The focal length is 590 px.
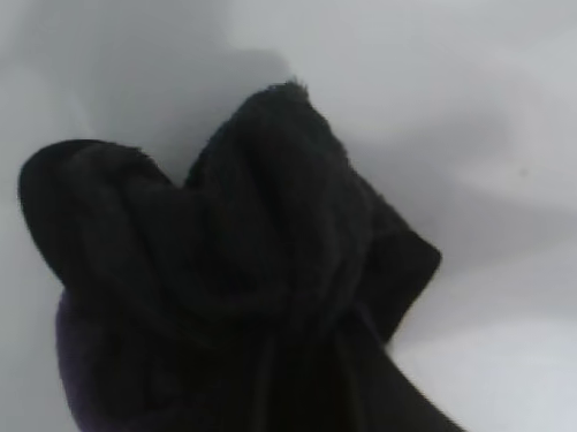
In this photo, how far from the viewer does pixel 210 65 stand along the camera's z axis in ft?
0.501

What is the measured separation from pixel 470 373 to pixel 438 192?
47 mm

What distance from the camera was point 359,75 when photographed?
15.0 cm

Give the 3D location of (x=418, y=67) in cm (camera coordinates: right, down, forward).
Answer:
(3.3, -3.8, 15.1)

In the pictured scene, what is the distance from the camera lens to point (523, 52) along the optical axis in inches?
5.92

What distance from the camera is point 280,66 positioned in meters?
0.151

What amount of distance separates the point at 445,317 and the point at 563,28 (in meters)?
0.080

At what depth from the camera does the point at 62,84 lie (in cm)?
15.4

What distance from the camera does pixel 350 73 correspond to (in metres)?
0.150

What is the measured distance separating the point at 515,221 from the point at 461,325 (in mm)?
30

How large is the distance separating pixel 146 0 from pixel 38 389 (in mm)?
103

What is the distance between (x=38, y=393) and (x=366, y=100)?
11.2 centimetres

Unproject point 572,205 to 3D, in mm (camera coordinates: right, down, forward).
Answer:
(72, -3, 151)

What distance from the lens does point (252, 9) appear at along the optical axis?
0.151 metres

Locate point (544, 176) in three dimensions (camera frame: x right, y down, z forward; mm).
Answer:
(65, -10, 151)

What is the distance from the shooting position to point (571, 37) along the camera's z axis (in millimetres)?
150

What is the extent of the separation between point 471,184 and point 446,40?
0.038 m

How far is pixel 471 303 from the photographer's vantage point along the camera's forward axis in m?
0.152
